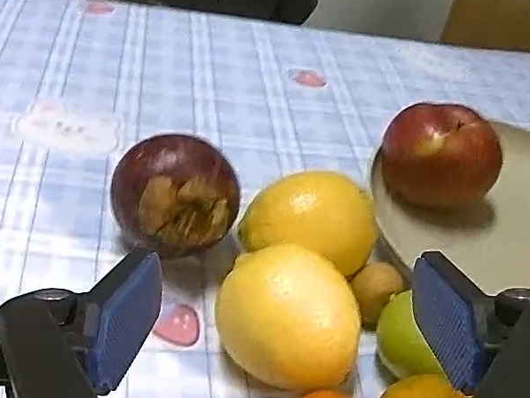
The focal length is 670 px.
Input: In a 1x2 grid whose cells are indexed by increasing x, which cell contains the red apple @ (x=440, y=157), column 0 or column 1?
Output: column 1
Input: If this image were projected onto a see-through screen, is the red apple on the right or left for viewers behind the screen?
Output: left
